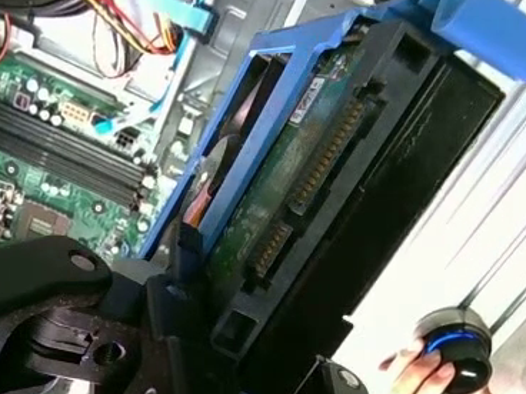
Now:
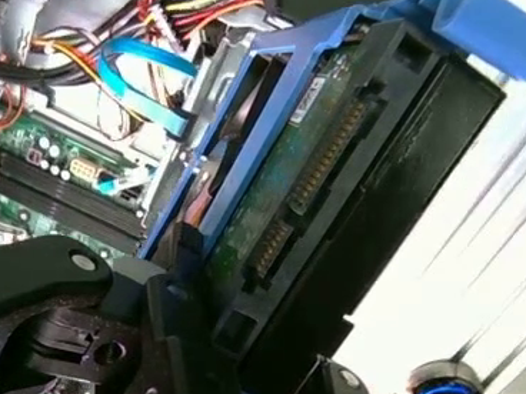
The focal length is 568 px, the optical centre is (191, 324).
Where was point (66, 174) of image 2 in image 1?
[57, 119]
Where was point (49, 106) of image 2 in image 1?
[35, 46]
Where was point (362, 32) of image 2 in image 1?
on the gripper
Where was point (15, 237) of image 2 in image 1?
[2, 193]
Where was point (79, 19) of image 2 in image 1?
out of view
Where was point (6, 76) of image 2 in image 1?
out of view
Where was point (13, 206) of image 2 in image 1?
out of view
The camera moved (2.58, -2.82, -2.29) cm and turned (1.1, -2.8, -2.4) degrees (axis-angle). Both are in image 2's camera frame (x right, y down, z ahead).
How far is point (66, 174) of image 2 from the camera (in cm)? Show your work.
Match in image 1: (57, 119)
Lens distortion: small
Corrected for the turn = (57, 119) rotated by (-1.1, 2.8, 2.4) degrees = (95, 128)
Disparity in y = 128 - 174 = -46 px
Pixels from centre = 128 - 324 = -196 px
Depth = (focal length * move down - pixels from centre * move ahead) / disparity = (568 * (-2.82) - (-196) * (-2.29)) / (-46) = (-1601.76 - 448.84) / (-46) = -2050.6 / (-46) = 44.6 cm
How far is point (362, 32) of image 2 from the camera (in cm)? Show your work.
Match in image 1: it moves with the camera, so can't triangulate
Depth: about 12.3 cm
